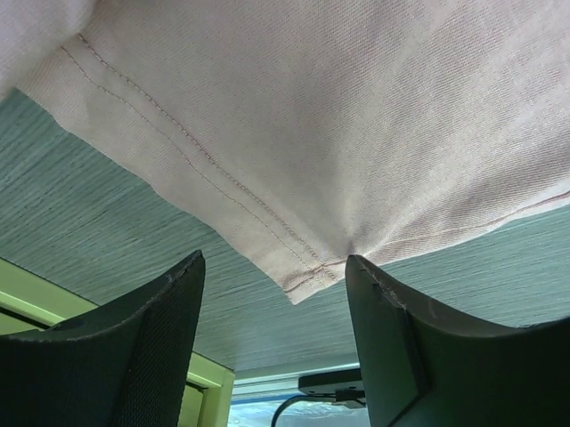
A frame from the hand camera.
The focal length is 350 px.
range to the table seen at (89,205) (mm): 147
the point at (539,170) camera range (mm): 115
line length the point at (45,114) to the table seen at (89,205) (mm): 45
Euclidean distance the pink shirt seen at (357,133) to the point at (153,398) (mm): 94
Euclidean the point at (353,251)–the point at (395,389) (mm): 74
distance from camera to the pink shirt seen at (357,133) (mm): 110
